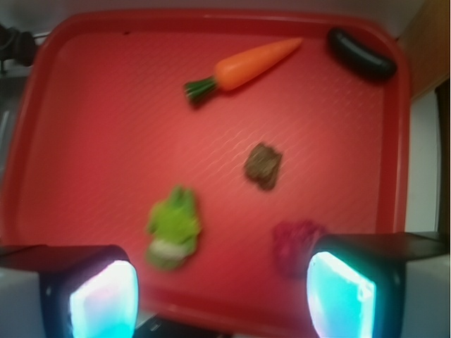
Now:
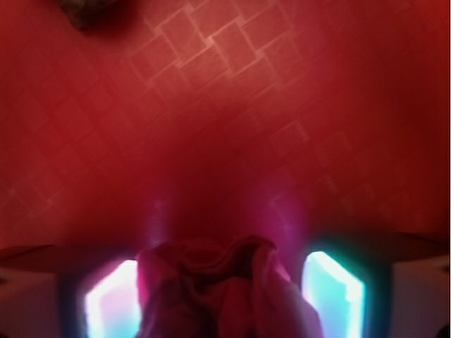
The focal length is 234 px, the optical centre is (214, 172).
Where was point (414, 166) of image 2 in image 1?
[357, 219]
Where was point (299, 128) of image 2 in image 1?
[319, 211]
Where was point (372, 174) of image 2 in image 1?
[343, 222]
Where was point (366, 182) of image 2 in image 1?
[342, 225]
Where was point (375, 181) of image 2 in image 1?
[345, 224]
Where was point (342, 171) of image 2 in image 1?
[334, 222]
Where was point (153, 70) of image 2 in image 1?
[278, 198]
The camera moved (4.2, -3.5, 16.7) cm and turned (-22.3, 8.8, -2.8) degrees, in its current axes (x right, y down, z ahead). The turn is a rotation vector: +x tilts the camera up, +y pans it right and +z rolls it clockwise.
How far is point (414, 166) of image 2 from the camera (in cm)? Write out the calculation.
Match in image 1: (357, 219)
Lens distortion: too large to triangulate
Estimated depth ~ 6.0 cm
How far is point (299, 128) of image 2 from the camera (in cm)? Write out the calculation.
Match in image 1: (319, 211)
Lens distortion: small
Without the rotation = (319, 211) rotated by (22.3, -8.8, 2.8) degrees = (279, 123)
Disparity in x = 279 - 299 = -20 px
Pixels from centre = 279 - 214 = 65 px
Depth = (focal length * move right - pixels from centre * move ahead) / disparity = (234 * 4.2 - 65 * 16.7) / (-20) = (982.8 - 1085.5) / (-20) = -102.7 / (-20) = 5.1 cm
